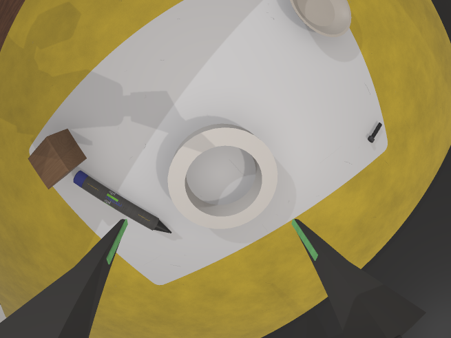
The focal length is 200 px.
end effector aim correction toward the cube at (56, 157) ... 14 cm to the left, 3 cm up
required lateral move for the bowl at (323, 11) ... Right
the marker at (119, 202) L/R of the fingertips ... Left
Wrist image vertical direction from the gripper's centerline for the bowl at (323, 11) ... Up
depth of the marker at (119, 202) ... 21 cm
